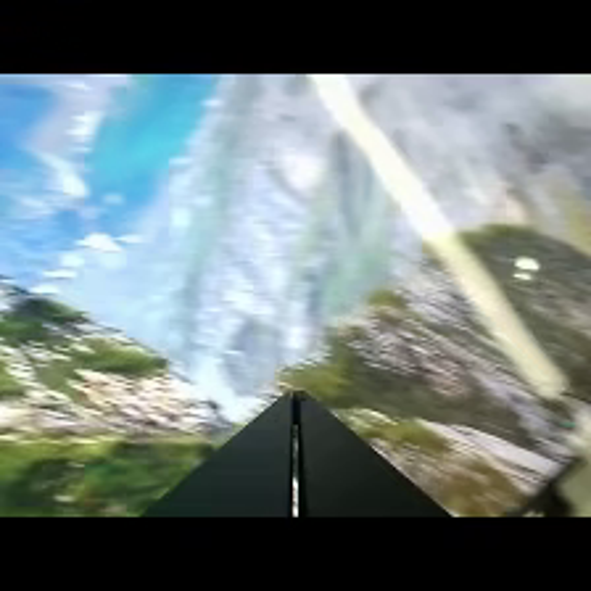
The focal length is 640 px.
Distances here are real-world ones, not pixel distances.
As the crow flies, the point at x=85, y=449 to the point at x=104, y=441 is 0.012 m.
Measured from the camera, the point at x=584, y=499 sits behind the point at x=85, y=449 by 0.073 m.
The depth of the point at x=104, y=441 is 0.388 m.
